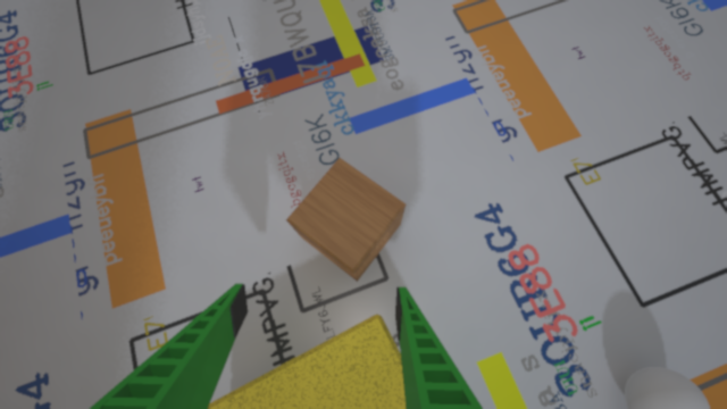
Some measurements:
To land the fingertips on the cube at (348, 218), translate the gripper 1 cm to the right, 3 cm up and 2 cm forward.
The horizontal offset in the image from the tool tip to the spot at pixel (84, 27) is 18 cm to the left.
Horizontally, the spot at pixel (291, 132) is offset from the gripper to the left.
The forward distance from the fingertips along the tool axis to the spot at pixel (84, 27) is 15 cm.
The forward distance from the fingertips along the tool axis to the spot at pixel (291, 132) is 9 cm.
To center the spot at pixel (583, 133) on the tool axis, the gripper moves 15 cm to the right and 6 cm up.
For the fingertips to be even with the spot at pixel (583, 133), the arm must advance 9 cm.
